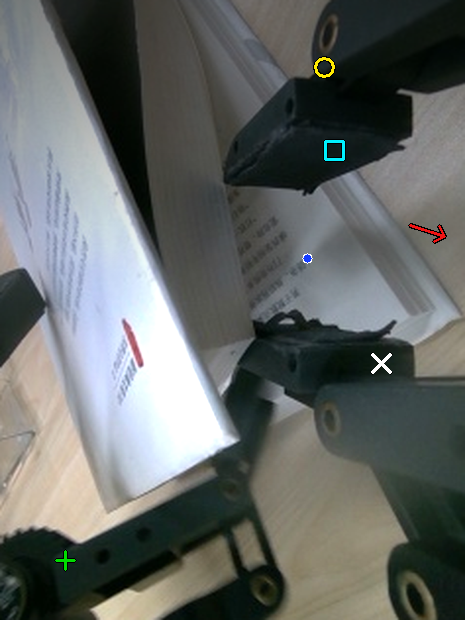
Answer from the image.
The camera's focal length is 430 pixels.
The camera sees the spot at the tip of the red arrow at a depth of 0.13 meters.
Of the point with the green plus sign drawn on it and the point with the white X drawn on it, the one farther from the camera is the point with the green plus sign drawn on it.
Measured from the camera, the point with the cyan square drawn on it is 0.08 meters away.
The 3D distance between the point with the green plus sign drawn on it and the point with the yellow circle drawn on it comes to 0.12 meters.
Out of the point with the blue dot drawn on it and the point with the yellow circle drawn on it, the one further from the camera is the point with the blue dot drawn on it.
